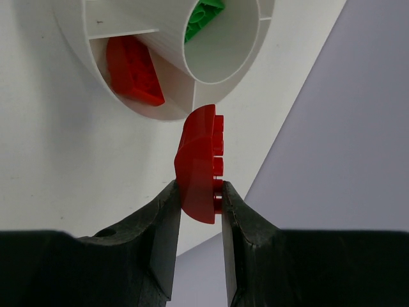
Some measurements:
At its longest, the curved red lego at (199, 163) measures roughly sixty-five millimetres.
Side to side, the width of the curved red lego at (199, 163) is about twenty-six millimetres.
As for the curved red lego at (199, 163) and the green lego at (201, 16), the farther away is the green lego.
